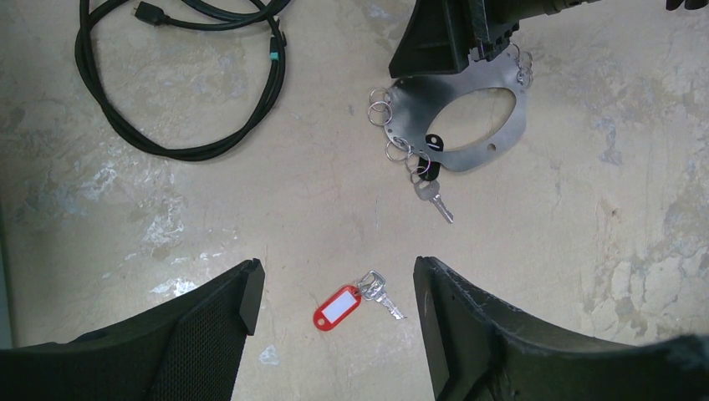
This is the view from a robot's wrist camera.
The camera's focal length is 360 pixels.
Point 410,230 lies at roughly 14 in from the camera.
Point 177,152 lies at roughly 12 in from the camera.
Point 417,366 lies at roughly 13 in from the camera.
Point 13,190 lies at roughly 11 in from the camera.
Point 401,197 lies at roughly 14 in from the camera.
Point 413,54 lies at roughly 12 in from the camera.
